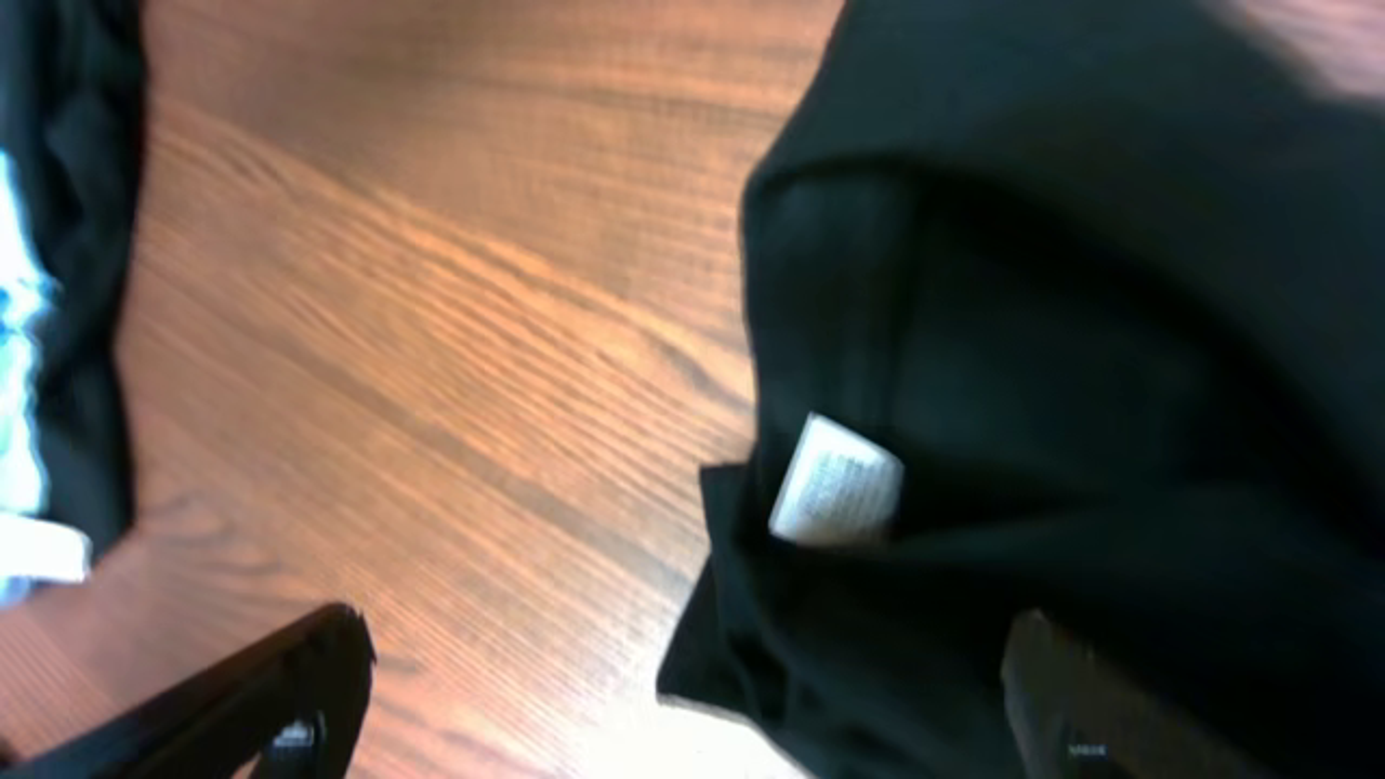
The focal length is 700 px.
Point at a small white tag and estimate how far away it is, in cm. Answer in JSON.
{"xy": [838, 494], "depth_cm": 19.6}
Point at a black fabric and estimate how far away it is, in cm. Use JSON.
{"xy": [70, 40], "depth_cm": 30.2}
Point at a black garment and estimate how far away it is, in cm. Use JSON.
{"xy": [1065, 204], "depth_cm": 18.2}
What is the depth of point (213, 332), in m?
0.30
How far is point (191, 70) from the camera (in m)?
0.30
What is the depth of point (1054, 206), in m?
0.18
